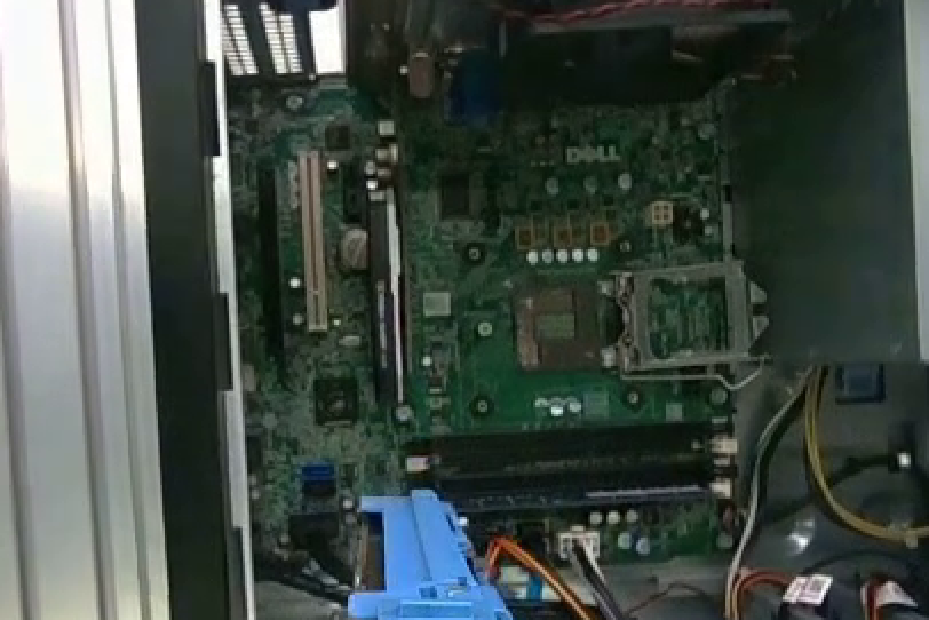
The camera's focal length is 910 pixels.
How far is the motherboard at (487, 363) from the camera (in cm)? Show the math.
True size ≈ 20.4 cm
Opposite edges: (484, 536), (493, 117)
Size in pixels = √((493 - 484)² + (536 - 117)²) = 419 px
Distance from the camera = focal length · true size / size in pixels = 910 · 20.4 / 419 = 44.3 cm
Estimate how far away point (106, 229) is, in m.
0.46
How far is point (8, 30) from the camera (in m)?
0.46
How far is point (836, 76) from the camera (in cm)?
34.9
